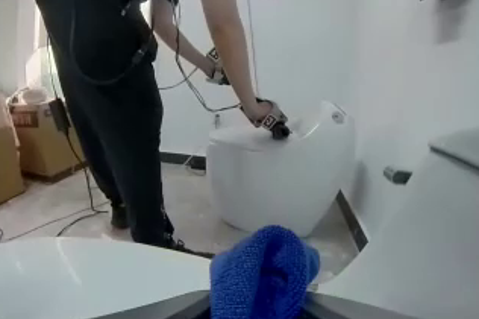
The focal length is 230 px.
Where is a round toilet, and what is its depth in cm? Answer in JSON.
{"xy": [266, 183], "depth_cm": 91.3}
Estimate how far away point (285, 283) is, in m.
0.088
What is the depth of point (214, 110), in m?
1.673
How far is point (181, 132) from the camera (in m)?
1.780
